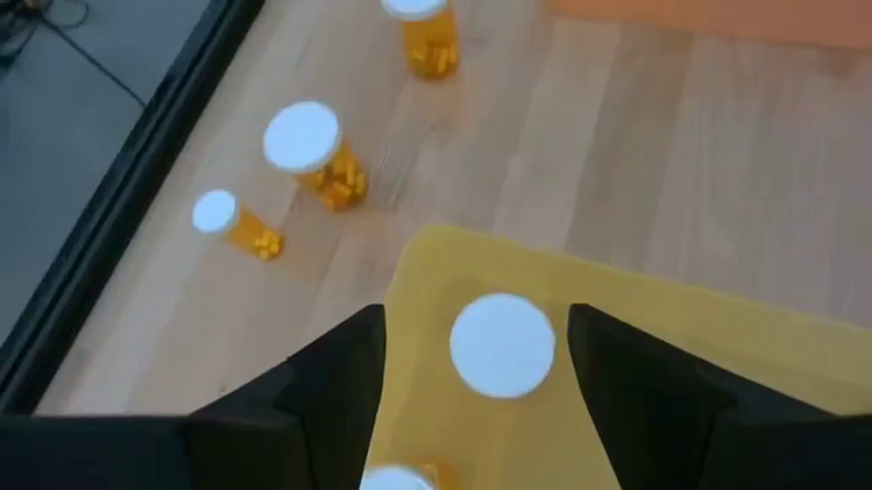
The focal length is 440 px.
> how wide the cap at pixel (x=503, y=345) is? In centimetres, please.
4.4
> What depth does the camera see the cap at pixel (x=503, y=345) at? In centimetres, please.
18.8
